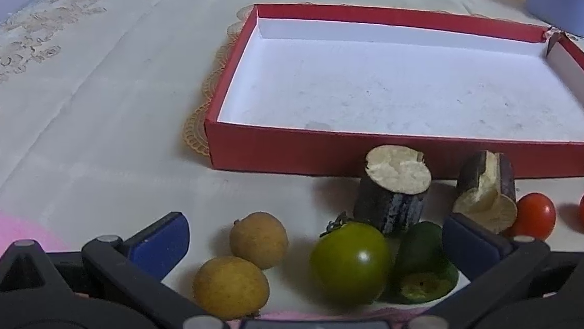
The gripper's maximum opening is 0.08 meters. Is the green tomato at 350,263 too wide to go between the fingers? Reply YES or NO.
NO
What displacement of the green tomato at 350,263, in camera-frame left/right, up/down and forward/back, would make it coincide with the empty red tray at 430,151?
0.048 meters to the right, 0.040 meters up and 0.056 meters forward
